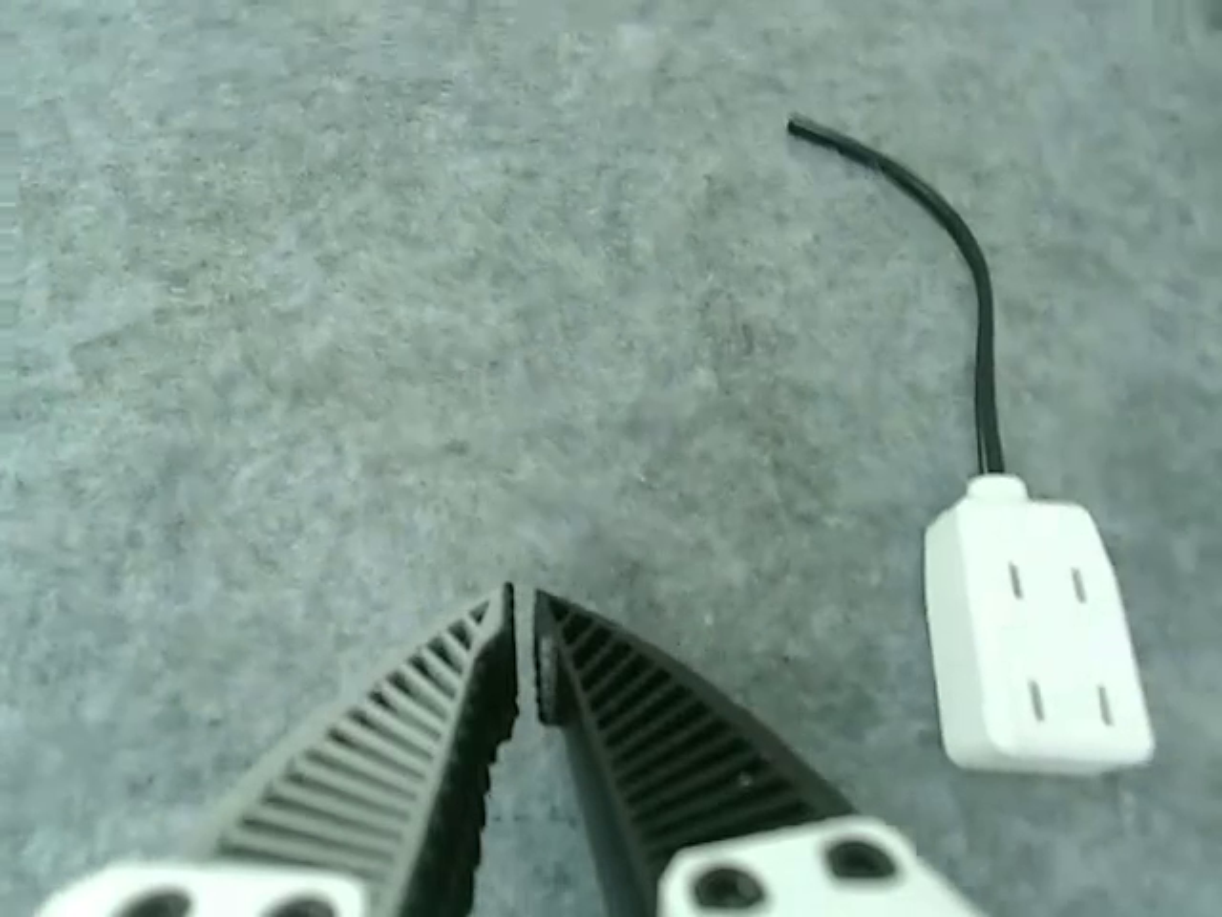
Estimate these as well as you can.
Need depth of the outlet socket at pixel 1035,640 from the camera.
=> The depth is 15.1 cm.
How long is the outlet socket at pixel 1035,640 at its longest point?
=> My estimate is 5.7 cm.
